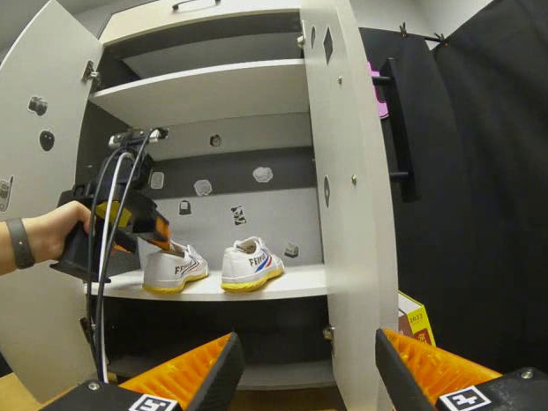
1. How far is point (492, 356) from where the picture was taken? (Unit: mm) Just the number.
628
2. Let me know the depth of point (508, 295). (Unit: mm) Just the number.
636
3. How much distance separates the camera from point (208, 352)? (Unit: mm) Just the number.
126
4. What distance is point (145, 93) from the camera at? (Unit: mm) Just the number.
519
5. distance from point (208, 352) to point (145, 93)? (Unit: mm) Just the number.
586
